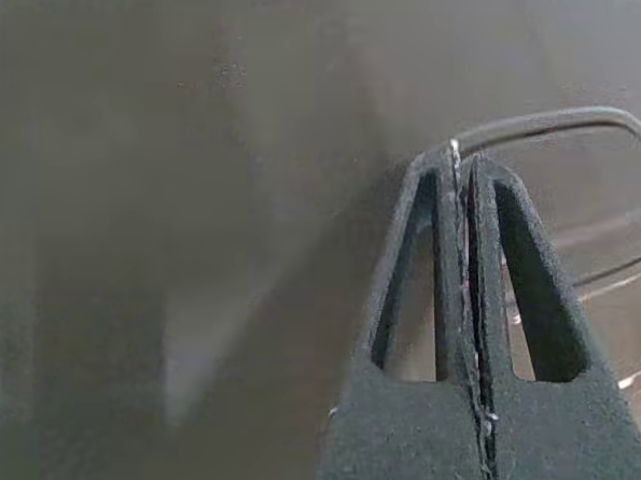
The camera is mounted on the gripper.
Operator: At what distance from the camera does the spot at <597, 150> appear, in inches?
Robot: 6.2 in
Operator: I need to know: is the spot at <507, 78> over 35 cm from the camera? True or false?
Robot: false
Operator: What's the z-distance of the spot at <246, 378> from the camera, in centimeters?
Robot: 13.9 cm
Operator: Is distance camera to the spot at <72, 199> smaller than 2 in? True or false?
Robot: false
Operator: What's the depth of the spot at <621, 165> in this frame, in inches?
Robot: 6.3 in
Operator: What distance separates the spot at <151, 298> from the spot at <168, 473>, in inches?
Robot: 1.3 in
